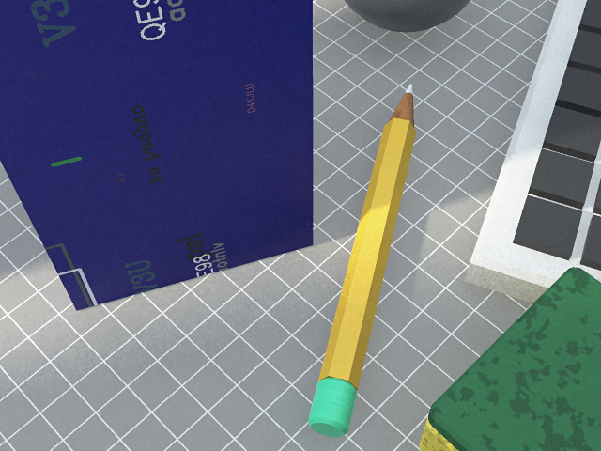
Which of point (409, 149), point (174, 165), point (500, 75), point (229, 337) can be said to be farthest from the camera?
point (500, 75)

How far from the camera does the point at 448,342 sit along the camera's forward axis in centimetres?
22.4

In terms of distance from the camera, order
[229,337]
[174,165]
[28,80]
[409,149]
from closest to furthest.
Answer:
[28,80], [174,165], [229,337], [409,149]

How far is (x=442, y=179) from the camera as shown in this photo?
0.843 ft

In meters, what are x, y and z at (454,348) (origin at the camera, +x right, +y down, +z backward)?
(0.043, 0.034, -0.223)

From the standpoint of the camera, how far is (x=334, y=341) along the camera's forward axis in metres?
0.215

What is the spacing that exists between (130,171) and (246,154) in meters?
0.029

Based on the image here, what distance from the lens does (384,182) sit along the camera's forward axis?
9.61 inches

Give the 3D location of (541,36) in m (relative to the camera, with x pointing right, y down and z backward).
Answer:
(0.089, -0.070, -0.295)

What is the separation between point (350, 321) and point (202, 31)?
91 millimetres

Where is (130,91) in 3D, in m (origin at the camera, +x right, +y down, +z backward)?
(-0.036, -0.029, -0.170)

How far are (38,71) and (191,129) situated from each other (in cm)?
3.9

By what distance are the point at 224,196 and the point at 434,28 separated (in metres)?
0.131

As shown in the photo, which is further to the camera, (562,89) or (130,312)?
(562,89)

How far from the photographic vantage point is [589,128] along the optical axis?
246 millimetres

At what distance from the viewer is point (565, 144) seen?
9.56 inches

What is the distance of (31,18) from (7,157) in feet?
0.124

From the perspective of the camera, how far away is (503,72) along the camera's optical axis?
28.4 centimetres

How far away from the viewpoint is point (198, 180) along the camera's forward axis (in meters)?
0.201

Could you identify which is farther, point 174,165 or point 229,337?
point 229,337

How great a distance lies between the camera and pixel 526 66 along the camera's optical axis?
28.6 centimetres

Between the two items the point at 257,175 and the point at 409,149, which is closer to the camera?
the point at 257,175

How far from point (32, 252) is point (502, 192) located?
14.3cm
